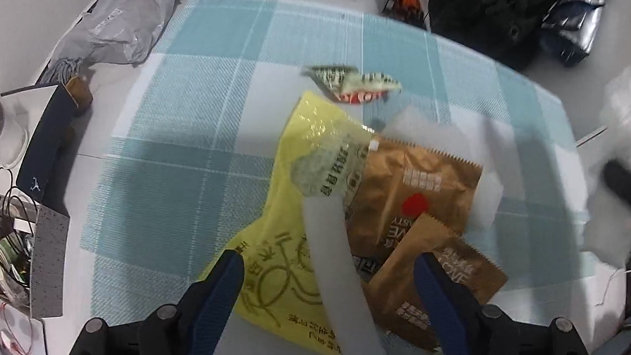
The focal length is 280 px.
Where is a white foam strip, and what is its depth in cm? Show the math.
Position in the image: (350, 284)
Edges: (320, 294), (360, 283)
Size in pixels = sqrt((360 - 320)^2 + (294 - 283)^2) = 41 px
Physical size: about 2.0 cm
Distance from the camera = focal length * physical size / size in pixels = 280 * 2.0 / 41 = 13.7 cm
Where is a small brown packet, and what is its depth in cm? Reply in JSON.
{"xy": [399, 277], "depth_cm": 12.4}
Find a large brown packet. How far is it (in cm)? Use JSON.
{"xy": [416, 190], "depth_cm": 12.8}
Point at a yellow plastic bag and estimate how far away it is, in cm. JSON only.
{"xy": [283, 238], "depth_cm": 12.8}
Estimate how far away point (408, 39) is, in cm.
20.5
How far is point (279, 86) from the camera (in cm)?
16.3
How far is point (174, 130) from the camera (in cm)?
14.0
